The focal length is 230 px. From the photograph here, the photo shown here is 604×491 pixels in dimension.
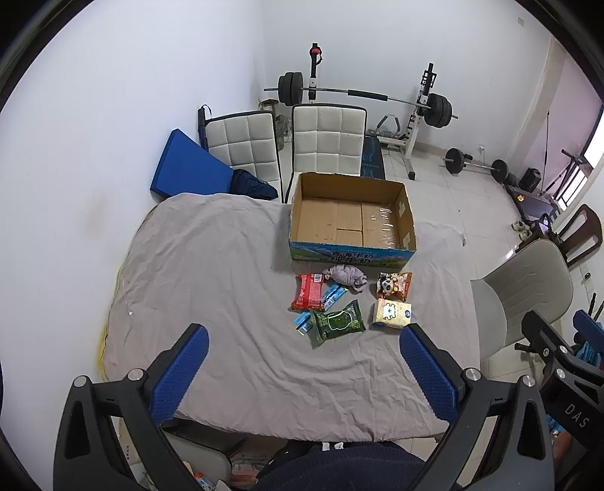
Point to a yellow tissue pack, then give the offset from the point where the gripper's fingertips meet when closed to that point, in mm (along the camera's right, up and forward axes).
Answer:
(392,314), offset (212, -111, 387)

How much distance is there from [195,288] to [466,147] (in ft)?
8.98

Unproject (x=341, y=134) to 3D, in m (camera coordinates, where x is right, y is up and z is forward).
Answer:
(0.180, 0.587, 1.018)

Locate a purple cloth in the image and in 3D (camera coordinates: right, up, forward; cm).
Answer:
(347,276), at (10.8, -5.6, 56.5)

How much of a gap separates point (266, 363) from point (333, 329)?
0.18 m

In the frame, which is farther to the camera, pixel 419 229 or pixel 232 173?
pixel 232 173

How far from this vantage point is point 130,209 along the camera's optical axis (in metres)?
0.63

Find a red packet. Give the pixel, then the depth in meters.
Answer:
(308, 292), 0.563 meters

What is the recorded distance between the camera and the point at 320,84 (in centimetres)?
161.1

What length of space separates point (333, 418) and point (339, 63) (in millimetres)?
2191

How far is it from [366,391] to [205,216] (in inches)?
26.75

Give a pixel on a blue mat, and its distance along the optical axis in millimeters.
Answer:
(189, 170), 845 millimeters

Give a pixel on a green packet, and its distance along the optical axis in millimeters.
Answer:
(337, 322), 532 millimeters

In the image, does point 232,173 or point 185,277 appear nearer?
point 185,277

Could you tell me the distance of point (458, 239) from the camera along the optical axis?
65.9cm

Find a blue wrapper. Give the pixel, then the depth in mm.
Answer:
(334,294), 565 mm

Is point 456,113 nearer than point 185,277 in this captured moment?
No

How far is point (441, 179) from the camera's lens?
73.06 inches

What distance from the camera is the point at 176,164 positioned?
777mm

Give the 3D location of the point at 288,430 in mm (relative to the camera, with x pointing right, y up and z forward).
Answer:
(-36, -388, 397)

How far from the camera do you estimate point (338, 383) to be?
0.46 meters

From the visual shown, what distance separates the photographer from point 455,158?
1772 millimetres

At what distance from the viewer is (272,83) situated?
1.64m
